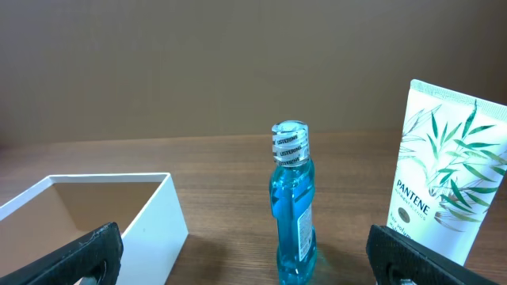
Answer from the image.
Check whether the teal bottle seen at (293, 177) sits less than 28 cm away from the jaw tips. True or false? True.
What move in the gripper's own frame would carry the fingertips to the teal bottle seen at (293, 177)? Right: 3.5 cm, then down: 4.7 cm, then forward: 11.4 cm.
